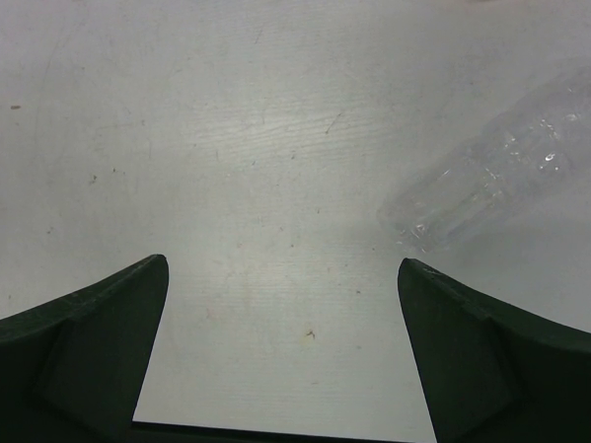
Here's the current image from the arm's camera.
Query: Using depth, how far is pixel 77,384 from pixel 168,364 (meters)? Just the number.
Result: 0.344
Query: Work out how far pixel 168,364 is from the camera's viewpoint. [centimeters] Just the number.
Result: 40.0
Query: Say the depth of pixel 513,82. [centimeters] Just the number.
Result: 29.7
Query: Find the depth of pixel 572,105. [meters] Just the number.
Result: 0.292
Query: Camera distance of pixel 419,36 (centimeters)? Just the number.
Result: 30.5
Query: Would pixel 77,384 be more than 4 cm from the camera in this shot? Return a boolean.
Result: True
